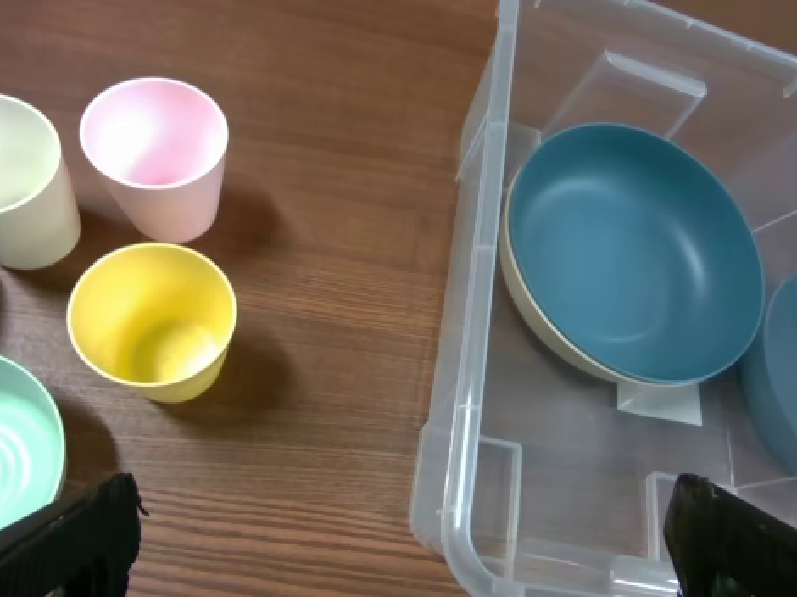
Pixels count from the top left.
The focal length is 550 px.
<question>whats the distance to the container at pixel 550,467 from the gripper fingers
Answer in cm.</question>
<answer>30.7</answer>
